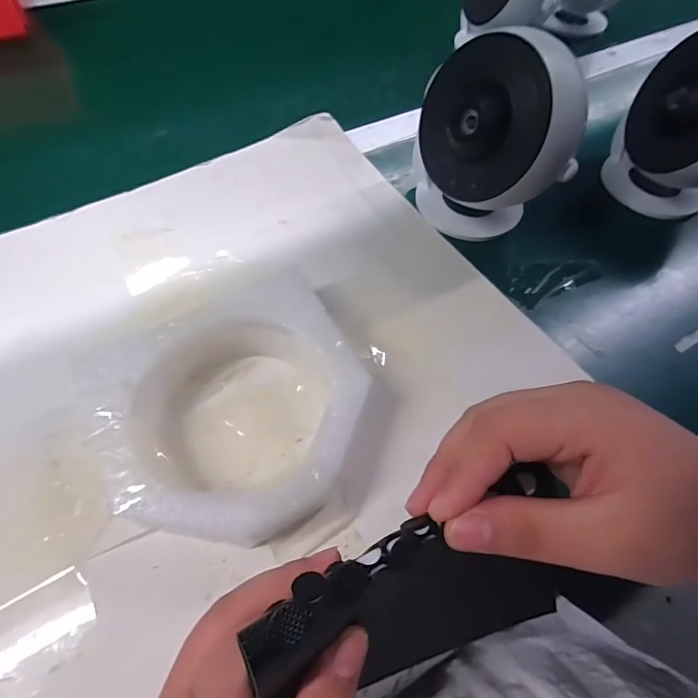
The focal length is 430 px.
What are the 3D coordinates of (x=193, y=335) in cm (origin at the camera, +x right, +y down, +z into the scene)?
(-9.4, -0.8, 26.0)

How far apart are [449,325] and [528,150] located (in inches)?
4.92

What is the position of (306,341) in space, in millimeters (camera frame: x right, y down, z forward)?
(-26, -5, 262)

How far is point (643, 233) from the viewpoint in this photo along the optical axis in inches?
15.35

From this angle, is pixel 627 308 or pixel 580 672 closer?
pixel 580 672

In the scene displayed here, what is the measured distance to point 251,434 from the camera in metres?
0.27

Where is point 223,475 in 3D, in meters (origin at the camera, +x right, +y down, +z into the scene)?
(-0.074, 0.074, 0.255)

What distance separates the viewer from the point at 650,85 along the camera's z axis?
0.36 meters

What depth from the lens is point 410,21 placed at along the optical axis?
522 millimetres

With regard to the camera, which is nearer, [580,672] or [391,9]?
[580,672]

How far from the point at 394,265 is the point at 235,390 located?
0.16 meters

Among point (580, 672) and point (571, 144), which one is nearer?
point (580, 672)

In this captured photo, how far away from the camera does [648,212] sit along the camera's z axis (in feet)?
1.28

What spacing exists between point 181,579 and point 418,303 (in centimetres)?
23.1

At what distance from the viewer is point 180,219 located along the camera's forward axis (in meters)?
0.36

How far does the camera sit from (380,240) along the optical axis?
0.35 meters

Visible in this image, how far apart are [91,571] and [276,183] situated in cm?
31.1

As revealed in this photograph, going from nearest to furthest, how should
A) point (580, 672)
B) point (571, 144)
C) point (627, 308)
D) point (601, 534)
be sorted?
point (601, 534) < point (580, 672) < point (571, 144) < point (627, 308)

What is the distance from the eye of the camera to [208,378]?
273mm

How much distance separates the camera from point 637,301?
1.123 feet

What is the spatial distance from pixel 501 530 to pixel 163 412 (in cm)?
19.7

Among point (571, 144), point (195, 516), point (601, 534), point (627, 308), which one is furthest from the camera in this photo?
point (627, 308)

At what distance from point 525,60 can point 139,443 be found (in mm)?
320
